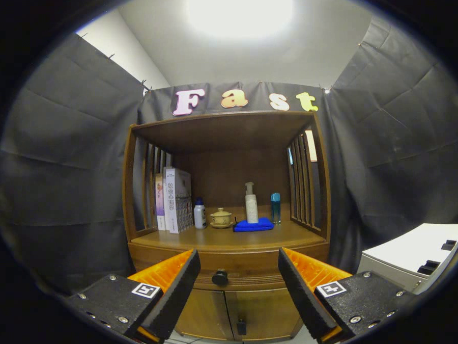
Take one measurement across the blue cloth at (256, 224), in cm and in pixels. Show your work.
Actual size ≈ 12.6 cm
Edge pixels: (234, 227), (271, 223)
Apparent size = √((271 - 234)² + (227 - 223)²) = 37 px
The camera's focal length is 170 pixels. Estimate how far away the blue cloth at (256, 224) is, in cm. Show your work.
Depth = focal length × actual size / apparent size = 170 × 12.6 / 37 = 57.9 cm
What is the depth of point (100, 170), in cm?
76.0
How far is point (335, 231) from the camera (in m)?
1.132
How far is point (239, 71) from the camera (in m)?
1.901
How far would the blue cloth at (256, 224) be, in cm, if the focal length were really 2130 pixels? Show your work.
Depth = focal length × actual size / apparent size = 2130 × 12.6 / 37 = 725.4 cm
